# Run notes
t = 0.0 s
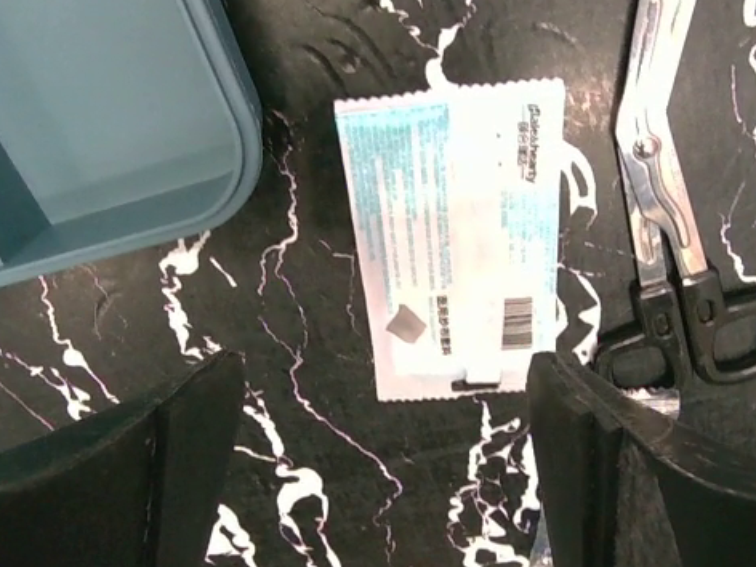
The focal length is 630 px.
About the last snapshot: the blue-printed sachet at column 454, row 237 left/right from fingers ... 0.019 m right.
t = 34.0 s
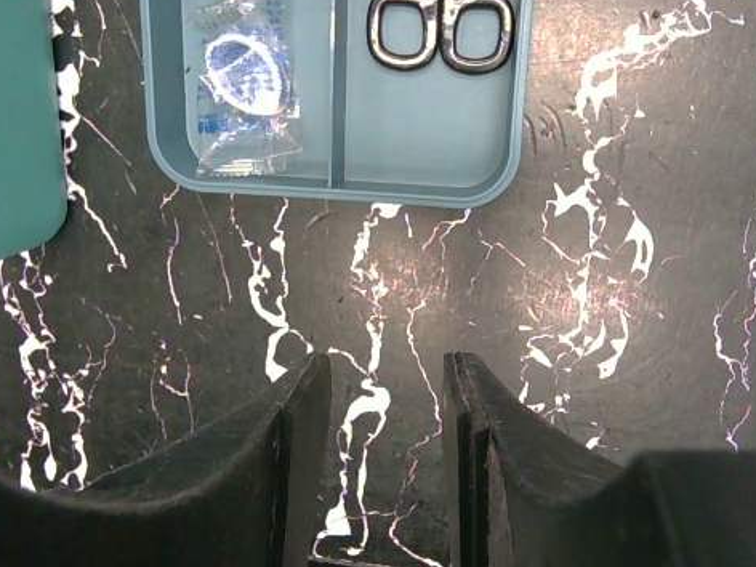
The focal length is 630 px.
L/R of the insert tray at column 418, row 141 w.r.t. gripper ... Right.
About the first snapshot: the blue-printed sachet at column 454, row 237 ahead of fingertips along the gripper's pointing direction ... 0.046 m.
